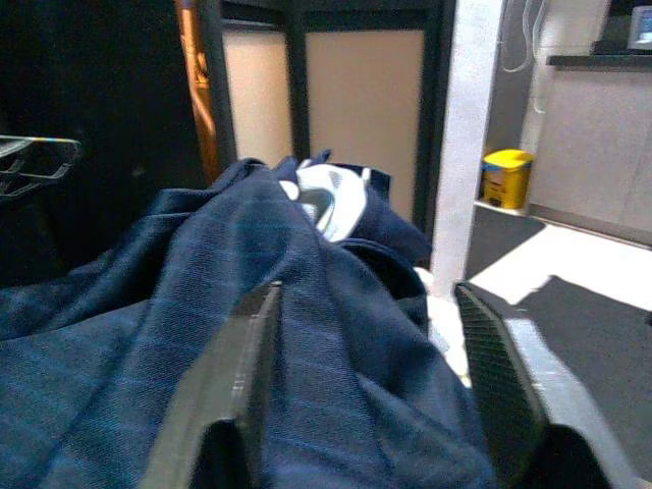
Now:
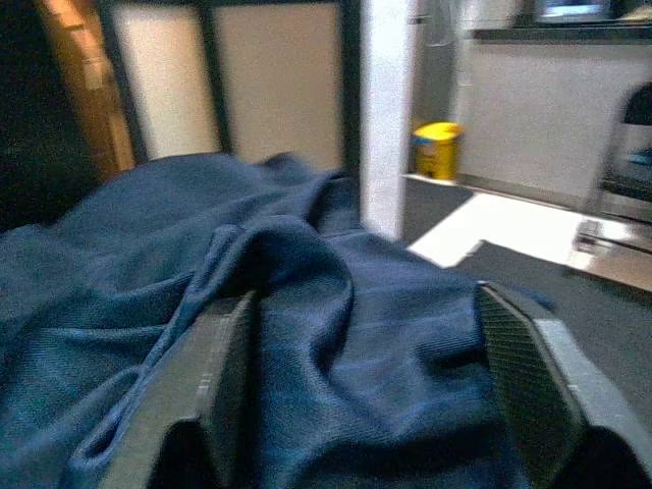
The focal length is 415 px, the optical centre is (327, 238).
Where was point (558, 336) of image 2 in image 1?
on the gripper
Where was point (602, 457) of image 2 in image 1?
on the gripper
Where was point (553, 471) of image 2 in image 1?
on the gripper
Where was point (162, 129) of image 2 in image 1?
[247, 149]
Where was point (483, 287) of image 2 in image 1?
on the gripper
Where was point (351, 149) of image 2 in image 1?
[427, 175]
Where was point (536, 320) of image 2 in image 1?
on the gripper
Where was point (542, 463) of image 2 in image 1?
on the gripper
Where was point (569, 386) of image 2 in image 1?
on the gripper
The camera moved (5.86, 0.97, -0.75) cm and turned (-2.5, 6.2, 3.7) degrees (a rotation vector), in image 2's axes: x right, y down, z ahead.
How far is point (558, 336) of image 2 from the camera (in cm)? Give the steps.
Same point in image 1: it moves with the camera, so can't triangulate
Depth ≈ 8.1 cm
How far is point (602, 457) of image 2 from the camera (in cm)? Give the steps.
Same point in image 1: it moves with the camera, so can't triangulate
Depth ≈ 6.6 cm
